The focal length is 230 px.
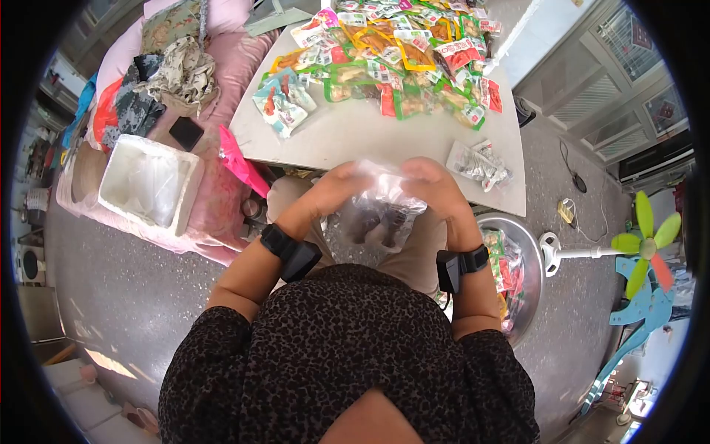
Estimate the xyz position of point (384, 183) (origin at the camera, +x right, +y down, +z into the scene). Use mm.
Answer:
(41, -57, 329)

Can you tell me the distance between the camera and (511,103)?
52.9 centimetres

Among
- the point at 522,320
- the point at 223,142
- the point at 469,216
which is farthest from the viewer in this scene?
the point at 522,320

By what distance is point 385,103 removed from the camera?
47.6cm

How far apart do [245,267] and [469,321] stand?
1.174 ft

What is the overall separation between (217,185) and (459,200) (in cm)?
58.7

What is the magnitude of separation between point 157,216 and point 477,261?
69.5 centimetres

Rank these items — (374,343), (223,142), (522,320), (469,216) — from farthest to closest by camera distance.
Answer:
(522,320) → (223,142) → (469,216) → (374,343)

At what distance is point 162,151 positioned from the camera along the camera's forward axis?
1.349 ft

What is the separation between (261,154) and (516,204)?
0.644 metres

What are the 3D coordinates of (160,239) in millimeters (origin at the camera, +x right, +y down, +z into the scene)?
(-578, 49, 481)

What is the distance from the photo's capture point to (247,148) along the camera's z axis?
463mm

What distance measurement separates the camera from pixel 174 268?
32.84 inches

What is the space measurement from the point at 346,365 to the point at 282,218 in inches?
8.92

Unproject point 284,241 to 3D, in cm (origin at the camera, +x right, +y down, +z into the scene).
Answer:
(-10.5, 2.8, 31.9)

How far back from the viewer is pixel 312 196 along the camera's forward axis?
32.3 cm

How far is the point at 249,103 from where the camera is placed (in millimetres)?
468

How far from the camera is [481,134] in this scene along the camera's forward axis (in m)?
0.500

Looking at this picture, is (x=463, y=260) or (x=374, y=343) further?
(x=463, y=260)

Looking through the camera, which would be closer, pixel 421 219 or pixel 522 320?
pixel 421 219

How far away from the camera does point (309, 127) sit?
1.541 ft

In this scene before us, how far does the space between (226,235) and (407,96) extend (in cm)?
62.3
